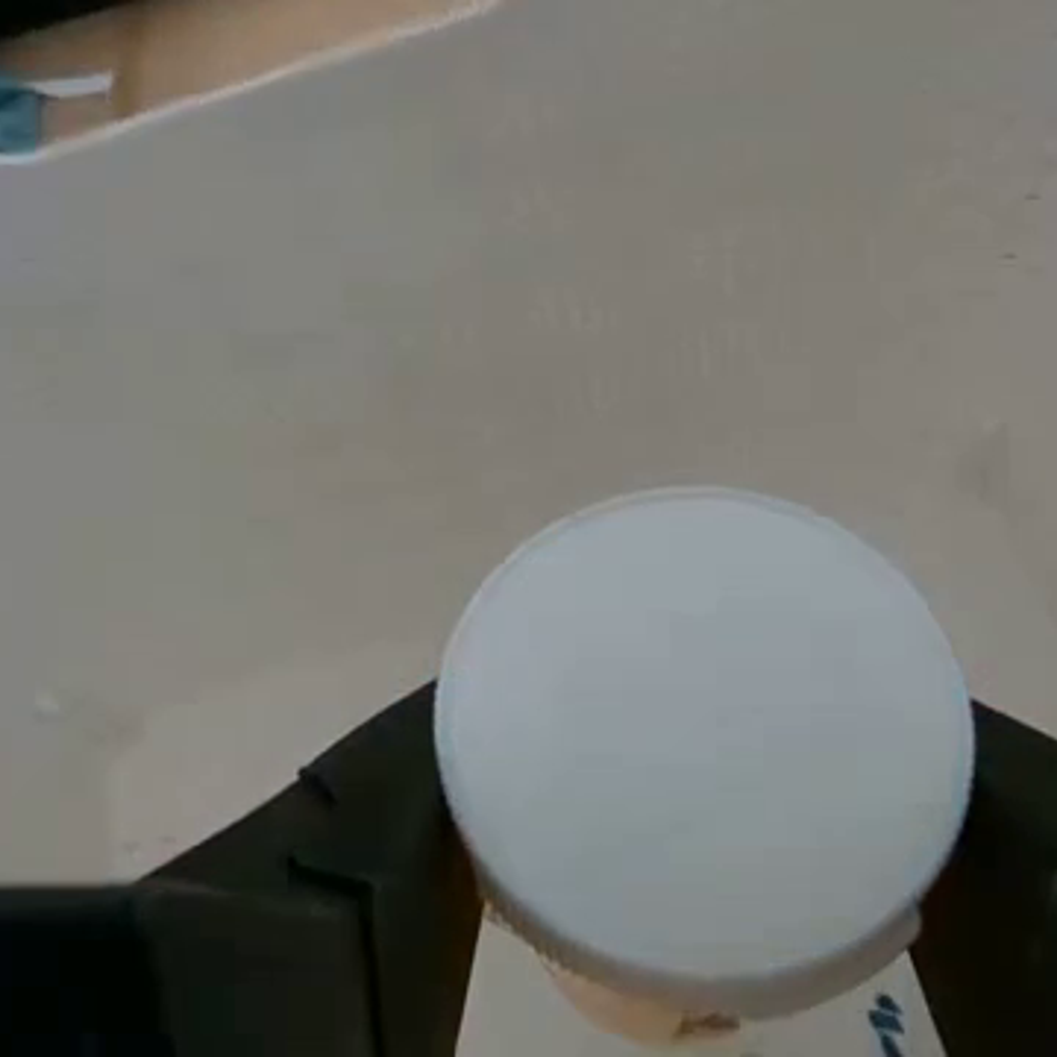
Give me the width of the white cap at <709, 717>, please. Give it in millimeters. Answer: 42 mm
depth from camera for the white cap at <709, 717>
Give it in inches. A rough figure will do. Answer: 3 in
